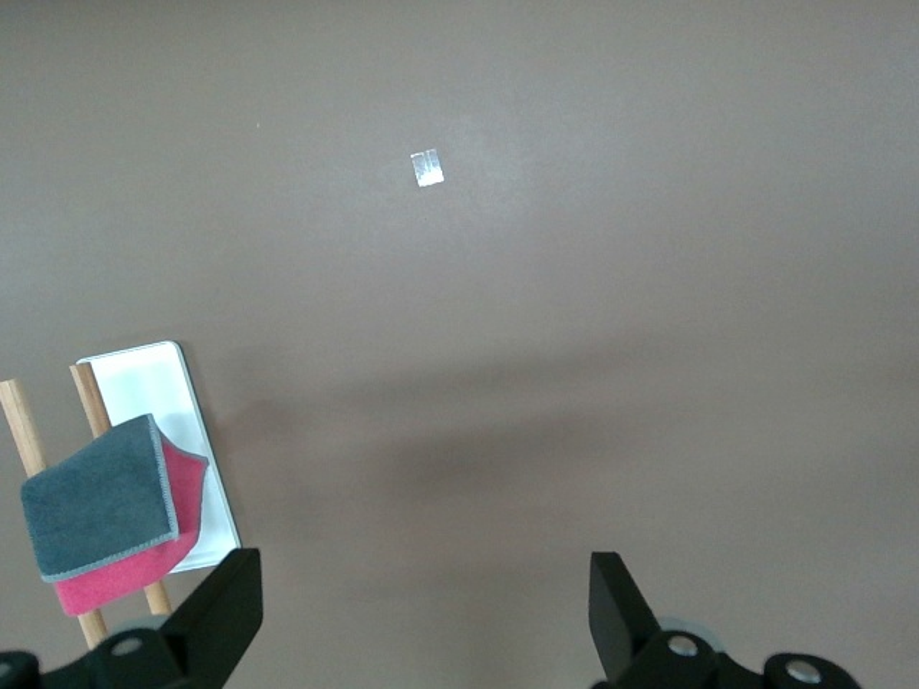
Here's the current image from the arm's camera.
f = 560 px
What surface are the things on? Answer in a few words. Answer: A plain grey-brown surface
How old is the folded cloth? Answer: I can't tell the cloth's age from the photo.
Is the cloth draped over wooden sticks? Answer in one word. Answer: Yes
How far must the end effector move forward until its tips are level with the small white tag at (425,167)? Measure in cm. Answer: 36.0cm
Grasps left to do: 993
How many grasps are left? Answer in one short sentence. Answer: There are 993 grasps left to do.
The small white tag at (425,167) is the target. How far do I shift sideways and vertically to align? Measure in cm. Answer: Left: 2.5cm; up: 19.8cm
